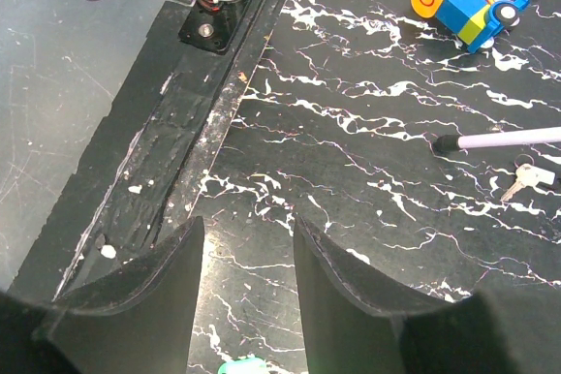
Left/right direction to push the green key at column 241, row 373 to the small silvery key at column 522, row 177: right.
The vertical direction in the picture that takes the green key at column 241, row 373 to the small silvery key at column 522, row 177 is up.
